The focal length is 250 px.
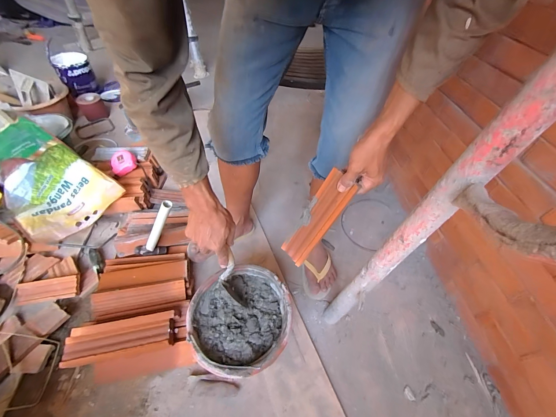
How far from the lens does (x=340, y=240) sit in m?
0.925

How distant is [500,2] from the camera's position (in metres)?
0.276

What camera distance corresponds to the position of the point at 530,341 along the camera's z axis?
573 mm

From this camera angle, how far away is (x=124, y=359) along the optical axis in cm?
58.2

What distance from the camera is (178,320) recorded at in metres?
0.653

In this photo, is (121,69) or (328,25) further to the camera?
(328,25)

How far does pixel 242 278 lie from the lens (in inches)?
25.66

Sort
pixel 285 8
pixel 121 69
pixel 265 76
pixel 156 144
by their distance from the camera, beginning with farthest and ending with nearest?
pixel 265 76, pixel 285 8, pixel 156 144, pixel 121 69

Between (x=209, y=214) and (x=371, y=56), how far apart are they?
408 millimetres

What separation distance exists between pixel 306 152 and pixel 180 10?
37.74 inches

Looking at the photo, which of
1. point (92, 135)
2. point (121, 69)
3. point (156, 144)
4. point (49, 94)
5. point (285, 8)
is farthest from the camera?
point (92, 135)

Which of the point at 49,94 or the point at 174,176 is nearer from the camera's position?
the point at 174,176

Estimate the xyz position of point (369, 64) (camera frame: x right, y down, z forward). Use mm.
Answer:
(167, -263, 450)

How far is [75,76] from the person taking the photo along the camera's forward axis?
4.317ft

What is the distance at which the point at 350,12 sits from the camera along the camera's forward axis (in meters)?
0.410

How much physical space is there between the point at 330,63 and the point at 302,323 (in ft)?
2.185

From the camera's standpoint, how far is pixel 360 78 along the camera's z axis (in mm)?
468

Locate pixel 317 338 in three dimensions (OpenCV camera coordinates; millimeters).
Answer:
(110, 367, 694)

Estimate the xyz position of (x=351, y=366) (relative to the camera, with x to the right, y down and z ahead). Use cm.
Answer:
(19.7, 42.4, 66.4)

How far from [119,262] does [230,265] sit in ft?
1.397

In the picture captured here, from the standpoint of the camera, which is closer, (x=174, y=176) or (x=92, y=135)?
(x=174, y=176)

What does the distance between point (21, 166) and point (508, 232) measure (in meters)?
1.167

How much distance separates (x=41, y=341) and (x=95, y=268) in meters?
0.201
